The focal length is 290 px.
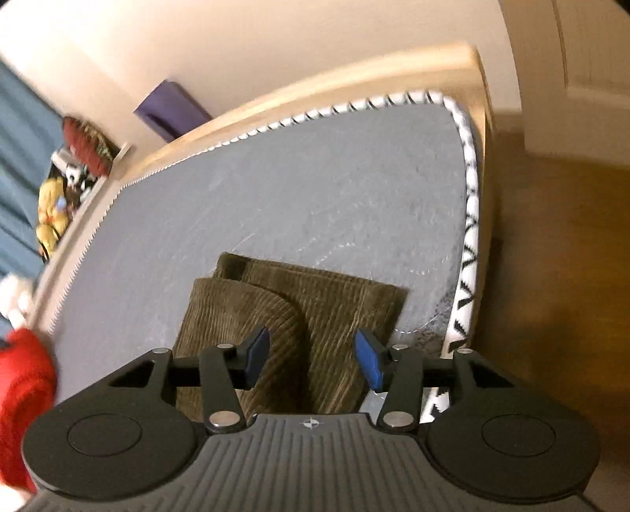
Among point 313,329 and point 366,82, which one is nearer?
point 313,329

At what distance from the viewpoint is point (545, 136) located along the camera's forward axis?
0.58 metres

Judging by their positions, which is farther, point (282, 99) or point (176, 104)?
point (176, 104)

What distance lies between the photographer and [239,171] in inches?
17.96

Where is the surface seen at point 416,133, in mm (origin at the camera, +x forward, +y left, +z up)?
(279, -110, 143)

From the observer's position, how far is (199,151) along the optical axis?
25.08 inches

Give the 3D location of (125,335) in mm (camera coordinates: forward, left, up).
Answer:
(422, 325, -117)

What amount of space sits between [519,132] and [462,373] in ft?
3.13

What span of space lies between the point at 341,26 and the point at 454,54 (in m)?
0.50

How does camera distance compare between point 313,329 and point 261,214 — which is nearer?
point 313,329

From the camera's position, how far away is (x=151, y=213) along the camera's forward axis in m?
0.63

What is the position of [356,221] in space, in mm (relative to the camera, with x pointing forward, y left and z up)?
(266, -38, 42)

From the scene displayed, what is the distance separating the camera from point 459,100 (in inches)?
10.89

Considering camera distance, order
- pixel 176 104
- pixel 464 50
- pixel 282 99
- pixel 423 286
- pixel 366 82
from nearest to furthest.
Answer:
pixel 423 286 < pixel 464 50 < pixel 366 82 < pixel 282 99 < pixel 176 104

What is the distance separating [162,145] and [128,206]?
1.629 feet

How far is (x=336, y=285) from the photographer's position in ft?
0.75

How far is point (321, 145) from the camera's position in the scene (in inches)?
14.28

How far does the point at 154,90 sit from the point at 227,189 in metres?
0.81

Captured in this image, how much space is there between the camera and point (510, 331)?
515 millimetres

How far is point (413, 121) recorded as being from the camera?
0.952 feet

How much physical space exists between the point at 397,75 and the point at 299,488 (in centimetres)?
40.1

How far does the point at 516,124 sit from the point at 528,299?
526 mm

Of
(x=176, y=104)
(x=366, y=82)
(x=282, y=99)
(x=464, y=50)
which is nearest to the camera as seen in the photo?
(x=464, y=50)
